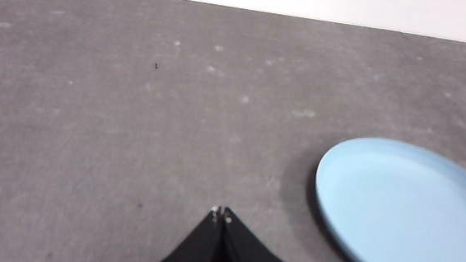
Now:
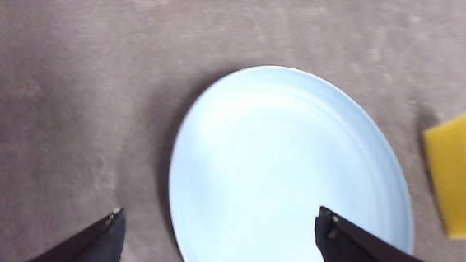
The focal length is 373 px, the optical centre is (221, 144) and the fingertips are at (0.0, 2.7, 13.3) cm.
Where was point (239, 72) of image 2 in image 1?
[363, 139]
